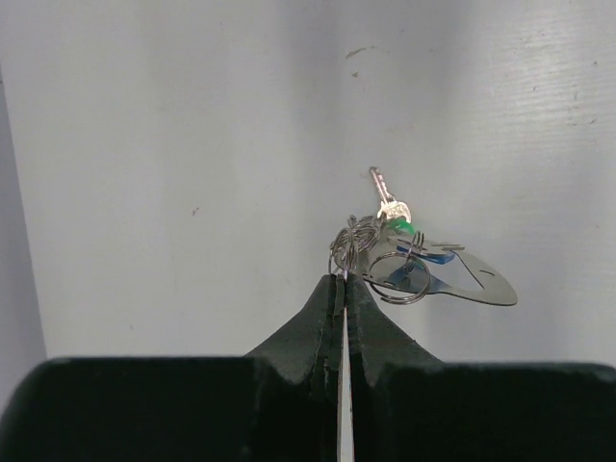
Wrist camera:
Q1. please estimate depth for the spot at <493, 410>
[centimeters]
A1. 3.0 cm.

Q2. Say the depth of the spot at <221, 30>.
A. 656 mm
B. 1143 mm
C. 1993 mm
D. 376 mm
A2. D

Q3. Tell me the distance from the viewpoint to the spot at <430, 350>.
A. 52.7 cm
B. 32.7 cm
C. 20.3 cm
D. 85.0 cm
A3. B

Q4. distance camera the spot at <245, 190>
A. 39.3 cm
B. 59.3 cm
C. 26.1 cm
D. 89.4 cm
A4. A

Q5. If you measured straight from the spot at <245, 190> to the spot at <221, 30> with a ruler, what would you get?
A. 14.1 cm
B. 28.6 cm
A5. A

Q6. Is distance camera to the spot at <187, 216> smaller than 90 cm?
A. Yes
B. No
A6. A

